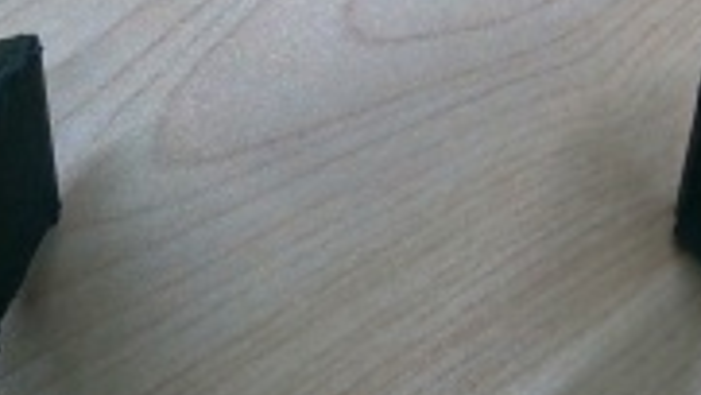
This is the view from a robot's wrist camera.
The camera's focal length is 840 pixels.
does pixel [458, 83] sit further than 8 centimetres away from the lens Answer: Yes.
Say how far pixel [683, 29] is from pixel [269, 323]. (in cm) Tell me briefly. Answer: About 6.7 centimetres, straight-line.
please estimate depth for pixel [466, 253]
(in cm) Tell me briefly. Answer: It's roughly 10.3 centimetres from the lens.
Checking: how far is pixel [594, 29] from pixel [466, 253] (cm)? Tell me briefly. Answer: Estimated: 3.6 centimetres.
Pixel [269, 323] is how far from the camera (cm)? Tell me briefly. Answer: The camera is 9.9 centimetres from pixel [269, 323].
How far would I have to move to get from pixel [1, 284] to pixel [567, 261] in a straight line (cm)? Tell me briefly. Answer: Straight line: 6.4 centimetres.
